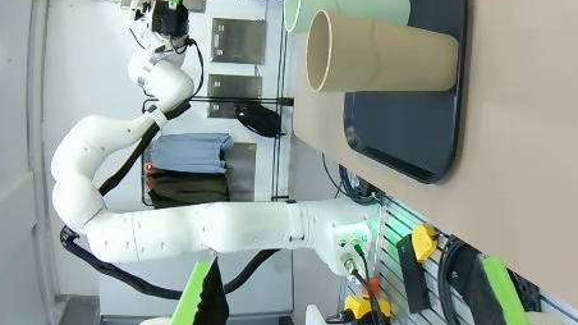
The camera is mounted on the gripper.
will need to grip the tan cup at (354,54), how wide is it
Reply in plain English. Somewhere near 0.070 m.
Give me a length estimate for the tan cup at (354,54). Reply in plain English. Somewhere around 0.165 m.
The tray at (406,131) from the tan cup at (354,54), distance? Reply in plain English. Around 0.206 m.
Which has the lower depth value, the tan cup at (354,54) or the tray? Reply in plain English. The tan cup is closest.
